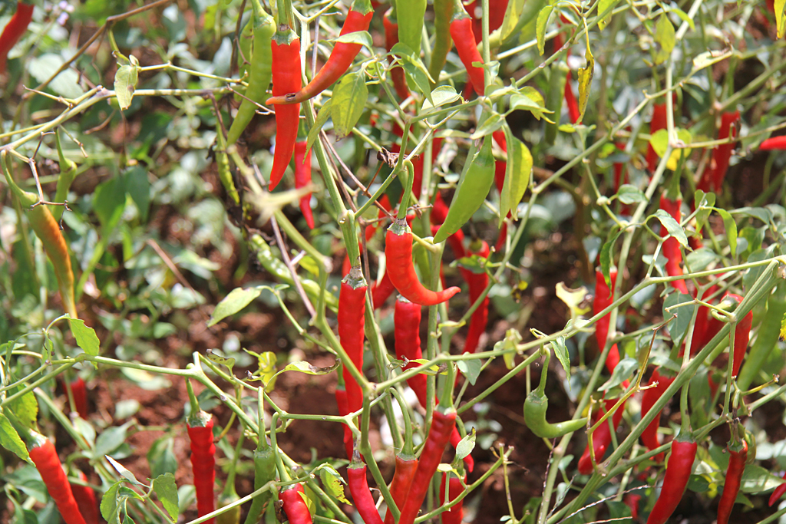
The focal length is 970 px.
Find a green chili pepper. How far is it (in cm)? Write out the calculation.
Location: (469, 190)
Edge pixels: (442, 241), (490, 136)
Apparent size = √((490 − 442)² + (241 − 136)²) = 115 px
Real size ≈ 6.5 cm
Distance = focal length × real size ÷ apparent size = 970 × 6.5 ÷ 115 = 54.8 cm
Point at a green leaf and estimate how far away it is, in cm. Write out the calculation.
Location: (349, 102)
Edge pixels: (338, 138), (357, 71)
Apparent size = √((357 − 338)² + (138 − 71)²) = 70 px
Real size ≈ 3.8 cm
Distance = focal length × real size ÷ apparent size = 970 × 3.8 ÷ 70 = 52.7 cm
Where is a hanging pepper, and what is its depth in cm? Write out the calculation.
Location: (282, 89)
Edge pixels: (273, 188), (288, 26)
Apparent size = √((288 − 273)² + (188 − 26)²) = 163 px
Real size ≈ 9.7 cm
Distance = focal length × real size ÷ apparent size = 970 × 9.7 ÷ 163 = 57.7 cm
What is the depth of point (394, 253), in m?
0.574
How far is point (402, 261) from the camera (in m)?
0.576
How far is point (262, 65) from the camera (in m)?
0.606
